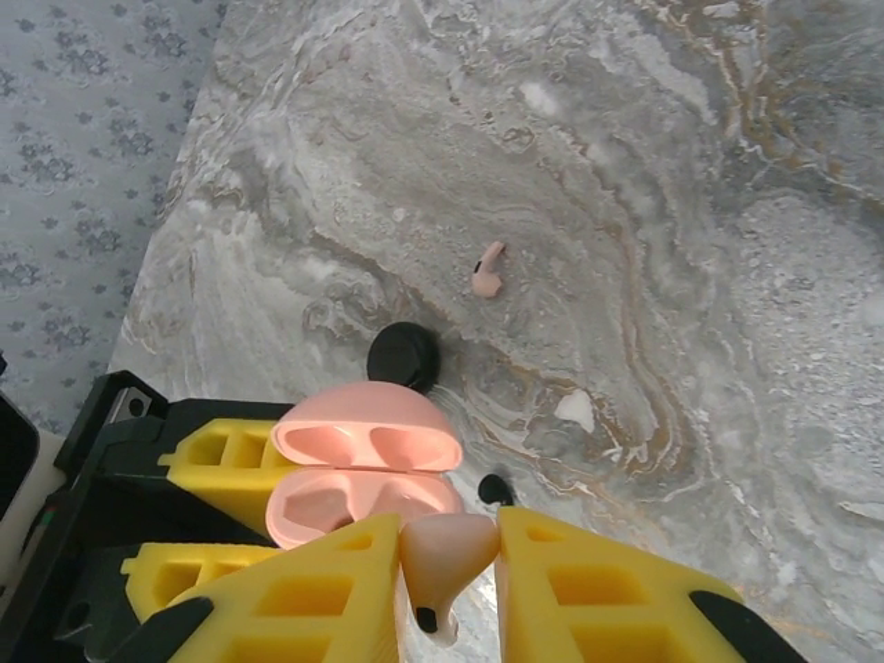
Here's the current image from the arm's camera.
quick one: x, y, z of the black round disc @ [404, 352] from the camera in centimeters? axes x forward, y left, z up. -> (31.3, 2.3, -1.2)
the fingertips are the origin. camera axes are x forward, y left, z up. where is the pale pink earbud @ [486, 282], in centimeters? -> (20.7, -2.3, 6.3)
